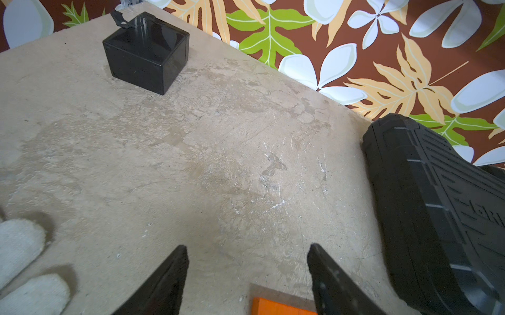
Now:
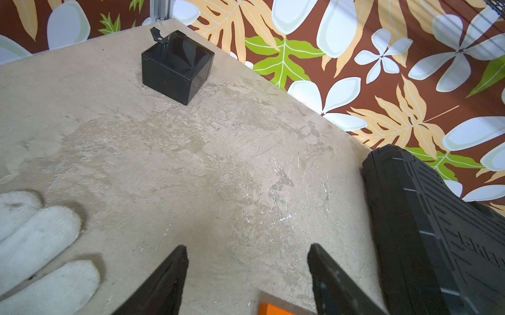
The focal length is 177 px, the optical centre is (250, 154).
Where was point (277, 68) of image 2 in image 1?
[265, 44]
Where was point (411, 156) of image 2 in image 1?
[415, 124]
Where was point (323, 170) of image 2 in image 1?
[319, 149]
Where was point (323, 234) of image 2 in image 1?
[321, 217]
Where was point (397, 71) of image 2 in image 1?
[396, 30]
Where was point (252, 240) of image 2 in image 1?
[242, 231]
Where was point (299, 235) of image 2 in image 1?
[294, 221]
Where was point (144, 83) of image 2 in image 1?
[113, 75]
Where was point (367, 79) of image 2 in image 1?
[363, 44]
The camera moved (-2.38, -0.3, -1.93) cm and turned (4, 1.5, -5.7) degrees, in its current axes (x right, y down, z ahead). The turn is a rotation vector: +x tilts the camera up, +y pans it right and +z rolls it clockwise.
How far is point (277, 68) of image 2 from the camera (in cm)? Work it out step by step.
Match in image 1: (265, 44)
Lens distortion: small, but non-square pixels can throw off triangulation
Estimated depth ≈ 45.6 cm
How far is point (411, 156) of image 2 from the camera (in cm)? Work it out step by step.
Match in image 1: (415, 124)
Lens distortion: small
Corrected for the turn = (415, 124) rotated by (-4, -1.5, 5.7) degrees = (407, 153)
Parallax in x = 407 − 411 = -4 px, too small to triangulate
Estimated depth ≈ 33.7 cm
